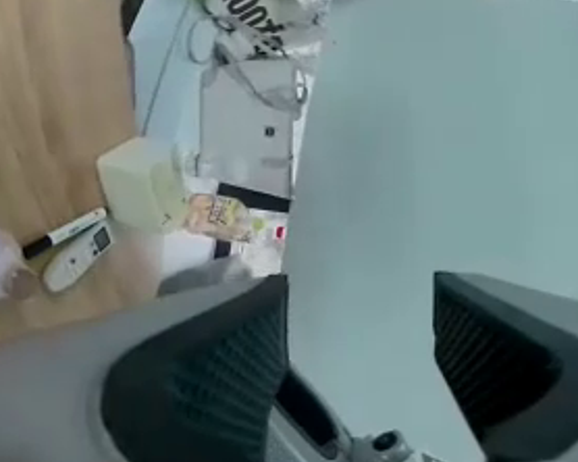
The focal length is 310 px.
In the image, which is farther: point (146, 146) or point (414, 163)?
point (414, 163)

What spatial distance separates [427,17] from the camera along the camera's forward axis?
2.718ft

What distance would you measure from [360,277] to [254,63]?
0.66 meters

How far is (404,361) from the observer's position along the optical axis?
2.823 feet

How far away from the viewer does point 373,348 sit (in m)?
0.89

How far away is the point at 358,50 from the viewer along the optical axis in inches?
35.71

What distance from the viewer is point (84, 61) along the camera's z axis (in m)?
0.40

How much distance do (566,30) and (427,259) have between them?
964mm

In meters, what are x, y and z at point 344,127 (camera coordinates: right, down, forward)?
(0.162, -0.310, 0.917)

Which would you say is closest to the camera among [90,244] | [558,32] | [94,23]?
[94,23]

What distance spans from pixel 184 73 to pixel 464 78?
84.9 cm

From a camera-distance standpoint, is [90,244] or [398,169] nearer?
[90,244]

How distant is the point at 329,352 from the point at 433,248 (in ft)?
1.35

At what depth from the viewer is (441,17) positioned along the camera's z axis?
0.81 metres

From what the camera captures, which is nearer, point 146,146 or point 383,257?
point 146,146

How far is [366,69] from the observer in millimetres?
898

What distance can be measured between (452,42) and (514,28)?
0.25 meters

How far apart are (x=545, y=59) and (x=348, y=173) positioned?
2.590ft

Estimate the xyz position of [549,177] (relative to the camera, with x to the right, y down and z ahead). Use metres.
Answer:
(0.758, -0.106, 0.720)

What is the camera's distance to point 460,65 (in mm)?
799

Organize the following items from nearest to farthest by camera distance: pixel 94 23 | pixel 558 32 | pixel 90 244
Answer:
pixel 94 23
pixel 90 244
pixel 558 32

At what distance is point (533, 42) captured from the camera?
27.82 inches

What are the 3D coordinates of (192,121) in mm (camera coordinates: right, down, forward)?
(-268, -276, 820)
